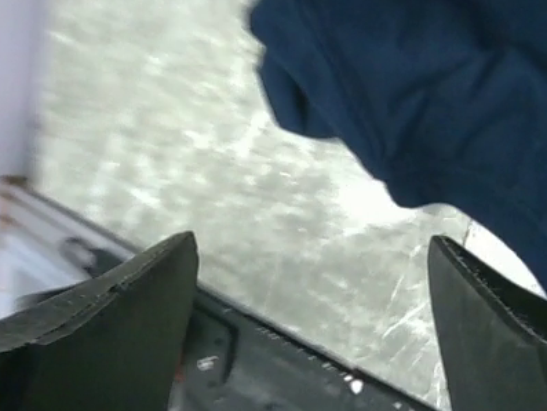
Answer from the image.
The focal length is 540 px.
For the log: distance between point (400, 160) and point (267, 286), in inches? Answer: It comes to 7 in.
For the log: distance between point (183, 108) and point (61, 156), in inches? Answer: It comes to 8 in.
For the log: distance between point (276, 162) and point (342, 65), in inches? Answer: It comes to 5 in.
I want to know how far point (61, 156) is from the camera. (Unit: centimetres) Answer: Estimated at 62 cm.
